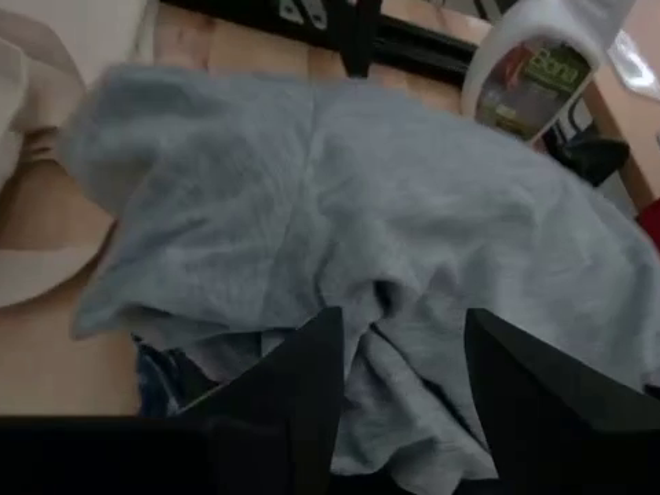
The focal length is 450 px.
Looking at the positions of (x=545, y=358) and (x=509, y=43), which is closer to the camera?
(x=545, y=358)

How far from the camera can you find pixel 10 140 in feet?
0.933

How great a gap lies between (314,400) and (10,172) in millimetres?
293

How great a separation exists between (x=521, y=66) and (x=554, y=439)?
17.17 inches

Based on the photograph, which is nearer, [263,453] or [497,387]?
[263,453]

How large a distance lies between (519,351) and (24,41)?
0.360 meters

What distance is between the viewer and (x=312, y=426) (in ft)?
0.233

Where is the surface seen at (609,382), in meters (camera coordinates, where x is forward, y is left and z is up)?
(0.065, -0.043, -0.021)

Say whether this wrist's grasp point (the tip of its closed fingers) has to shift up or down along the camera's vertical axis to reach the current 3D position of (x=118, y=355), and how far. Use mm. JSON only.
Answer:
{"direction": "down", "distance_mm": 42}

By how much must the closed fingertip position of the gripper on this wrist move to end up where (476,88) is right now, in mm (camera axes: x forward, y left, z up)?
(345, -133, 184)

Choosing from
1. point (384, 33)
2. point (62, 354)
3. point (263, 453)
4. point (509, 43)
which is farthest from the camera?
point (384, 33)

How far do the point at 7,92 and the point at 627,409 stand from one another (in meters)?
0.356

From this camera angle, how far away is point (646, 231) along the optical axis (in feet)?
1.322

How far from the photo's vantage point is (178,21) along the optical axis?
428 mm

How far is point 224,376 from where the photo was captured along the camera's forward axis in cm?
15.9

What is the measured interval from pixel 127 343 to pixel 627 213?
50.4 cm

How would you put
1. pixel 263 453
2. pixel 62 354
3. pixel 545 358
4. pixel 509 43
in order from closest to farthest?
pixel 263 453, pixel 545 358, pixel 62 354, pixel 509 43

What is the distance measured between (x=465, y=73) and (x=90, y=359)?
470 mm

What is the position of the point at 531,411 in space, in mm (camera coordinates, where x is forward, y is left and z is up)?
(70, -33, -27)

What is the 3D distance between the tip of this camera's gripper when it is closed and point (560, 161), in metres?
0.466

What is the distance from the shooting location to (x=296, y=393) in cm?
6.5

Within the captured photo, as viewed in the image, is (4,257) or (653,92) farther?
(653,92)

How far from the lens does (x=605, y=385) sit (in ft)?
0.210

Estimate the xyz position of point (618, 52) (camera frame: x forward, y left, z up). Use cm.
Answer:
(64.8, -44.0, 29.8)

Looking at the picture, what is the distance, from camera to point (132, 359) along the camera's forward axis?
261mm

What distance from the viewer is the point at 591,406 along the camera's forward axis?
0.058m

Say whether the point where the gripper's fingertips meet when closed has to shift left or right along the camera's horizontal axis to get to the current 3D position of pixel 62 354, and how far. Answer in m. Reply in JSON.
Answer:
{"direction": "left", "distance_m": 0.164}
